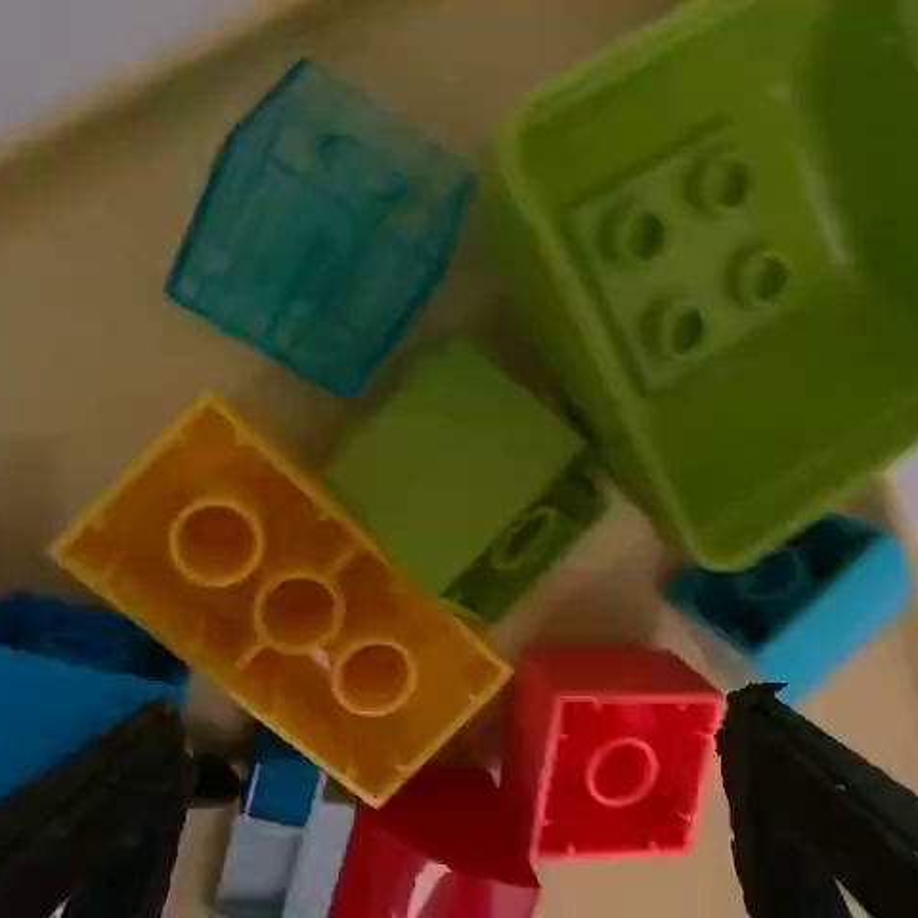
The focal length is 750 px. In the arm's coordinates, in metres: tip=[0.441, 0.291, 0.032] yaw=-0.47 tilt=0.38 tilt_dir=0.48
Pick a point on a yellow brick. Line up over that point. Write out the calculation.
Yellow brick: at (285, 597)
Spot straight below the gripper: (417, 651)
Error right in the image ≈ -0.021 m
Error up in the image ≈ 0.011 m
Image right, in the arm's axes = (cos(yaw), sin(yaw)) = (cos(-0.47), sin(-0.47)) = (0.892, -0.453)
Image up, in the arm's axes = (-sin(yaw), cos(yaw)) = (0.453, 0.892)
Move = error right × image right + error up × image up = -0.021 × (0.892, -0.453) + 0.011 × (0.453, 0.892) = (-0.014, 0.019) m
Target = tip + move = (0.441, 0.291) + (-0.014, 0.019) = (0.427, 0.310) m
Distance to move = √((-0.014)² + 0.019²) = 0.024 m
Already lined up (within 0.02 m)? 0.024 ≥ 0.02, so no
